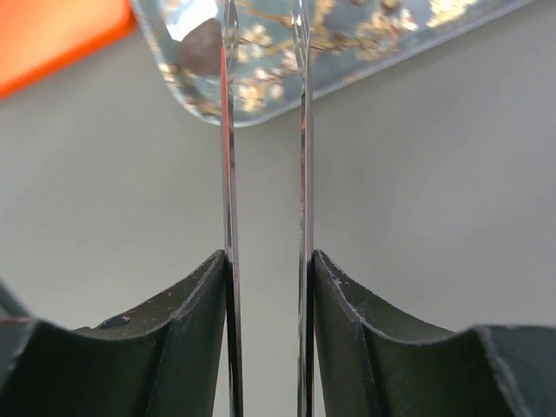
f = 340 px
Gripper needs to go left or right to reach the orange tray at (45, 34)?
(A) left
(B) right
=> (A)
Please estimate the fingertips' distance from the blue blossom-patterned tray at (361, 36).
(A) 236 mm
(B) 155 mm
=> (B)
What's the along-axis gap between the gripper tips and the orange tray at (45, 34)?
(A) 316 mm
(B) 162 mm
=> (B)
